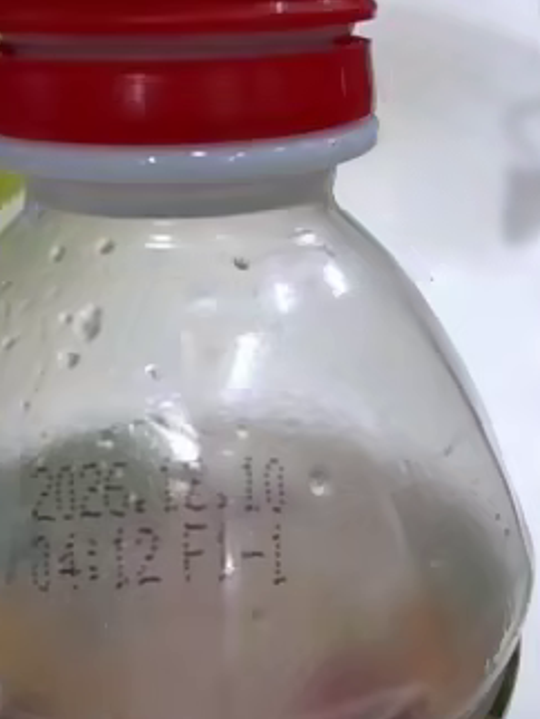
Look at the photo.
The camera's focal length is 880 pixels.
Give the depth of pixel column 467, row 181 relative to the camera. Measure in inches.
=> 19 in
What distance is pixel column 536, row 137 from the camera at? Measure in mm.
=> 535 mm
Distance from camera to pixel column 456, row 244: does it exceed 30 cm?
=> yes
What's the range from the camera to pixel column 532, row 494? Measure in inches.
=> 13 in
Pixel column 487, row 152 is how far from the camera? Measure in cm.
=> 51 cm
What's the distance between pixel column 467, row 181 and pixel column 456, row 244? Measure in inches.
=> 2 in
